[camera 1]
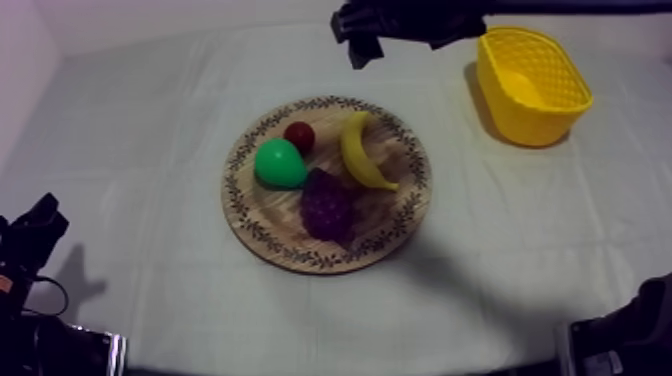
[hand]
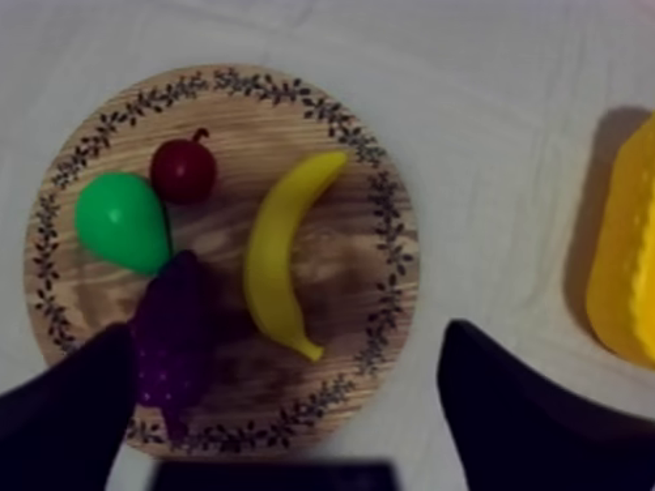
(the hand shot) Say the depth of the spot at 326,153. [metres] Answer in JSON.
{"answer_m": 0.354}
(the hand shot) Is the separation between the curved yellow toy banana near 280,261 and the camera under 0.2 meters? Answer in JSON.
{"answer": false}
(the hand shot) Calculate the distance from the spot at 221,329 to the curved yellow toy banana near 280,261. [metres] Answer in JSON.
{"answer_m": 0.073}
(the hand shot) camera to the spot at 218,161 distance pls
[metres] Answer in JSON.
{"answer_m": 0.375}
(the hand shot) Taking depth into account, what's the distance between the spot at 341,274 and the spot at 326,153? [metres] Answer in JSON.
{"answer_m": 0.088}
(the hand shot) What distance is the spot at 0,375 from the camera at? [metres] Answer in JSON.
{"answer_m": 0.349}
